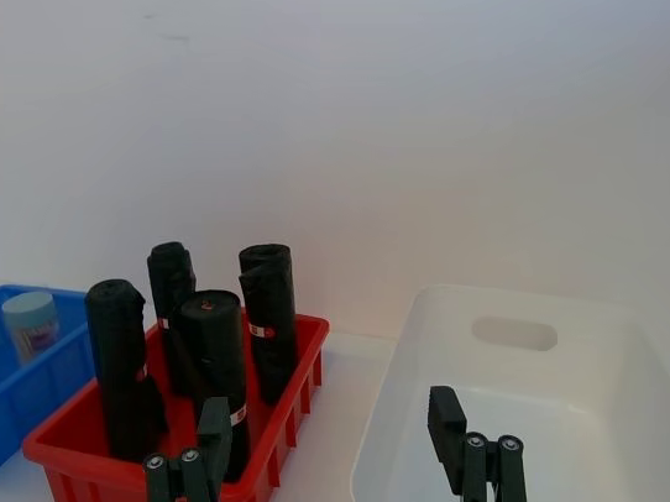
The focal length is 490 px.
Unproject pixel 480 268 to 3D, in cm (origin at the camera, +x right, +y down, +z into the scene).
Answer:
(16.2, 2.0, 54.9)

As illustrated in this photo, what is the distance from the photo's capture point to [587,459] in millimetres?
413

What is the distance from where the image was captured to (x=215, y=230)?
625mm

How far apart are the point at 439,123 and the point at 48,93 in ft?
1.614

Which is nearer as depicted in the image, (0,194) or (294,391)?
(294,391)

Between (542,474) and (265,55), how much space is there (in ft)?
1.586

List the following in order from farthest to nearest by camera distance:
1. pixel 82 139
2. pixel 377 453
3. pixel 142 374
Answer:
pixel 82 139
pixel 142 374
pixel 377 453

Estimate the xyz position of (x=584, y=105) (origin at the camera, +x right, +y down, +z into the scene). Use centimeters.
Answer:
(23.3, -13.6, 46.3)

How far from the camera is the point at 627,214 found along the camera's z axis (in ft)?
1.601

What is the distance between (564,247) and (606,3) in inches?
9.03

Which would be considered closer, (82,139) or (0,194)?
(82,139)

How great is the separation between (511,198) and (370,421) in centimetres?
31.0

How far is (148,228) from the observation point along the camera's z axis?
2.137ft

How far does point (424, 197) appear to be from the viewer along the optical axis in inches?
21.10

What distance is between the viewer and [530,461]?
41.6 centimetres

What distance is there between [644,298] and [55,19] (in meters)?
0.740

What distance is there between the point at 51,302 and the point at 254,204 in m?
0.252

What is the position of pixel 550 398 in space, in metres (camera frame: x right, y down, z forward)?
(0.209, 0.144, 0.476)

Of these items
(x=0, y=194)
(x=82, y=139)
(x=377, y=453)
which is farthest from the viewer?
(x=0, y=194)

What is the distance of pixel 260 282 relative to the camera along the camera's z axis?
42.5 centimetres

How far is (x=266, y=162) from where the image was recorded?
22.51 inches

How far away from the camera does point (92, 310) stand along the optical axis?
35.2 cm

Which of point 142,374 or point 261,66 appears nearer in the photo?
point 142,374
